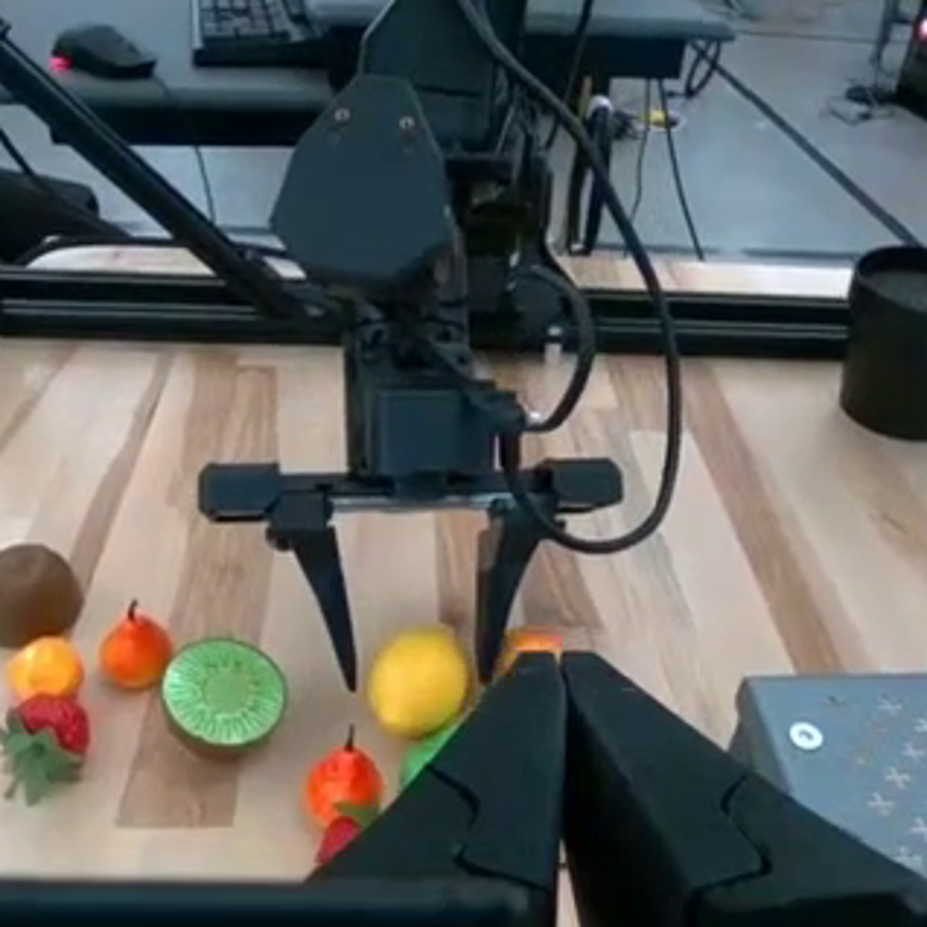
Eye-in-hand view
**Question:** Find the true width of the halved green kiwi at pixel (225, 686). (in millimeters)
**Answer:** 52 millimeters

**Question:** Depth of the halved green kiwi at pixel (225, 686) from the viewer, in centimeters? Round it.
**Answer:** 39 centimeters

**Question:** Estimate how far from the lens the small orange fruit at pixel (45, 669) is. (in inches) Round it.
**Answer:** 16 inches

